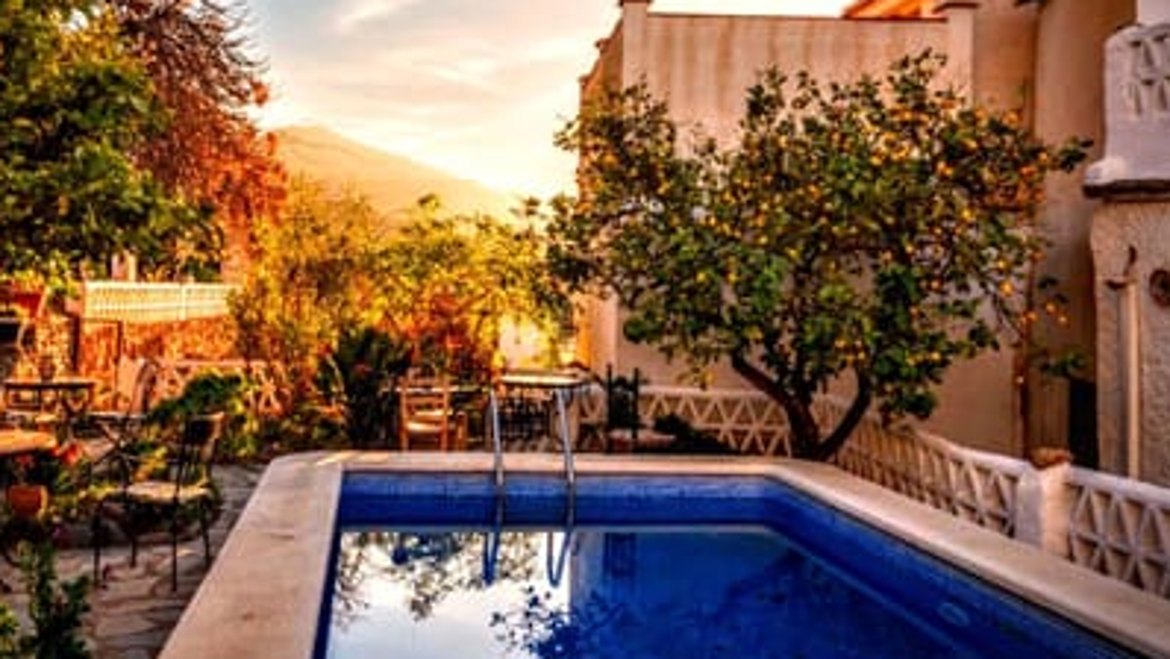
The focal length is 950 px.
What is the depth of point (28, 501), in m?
7.184
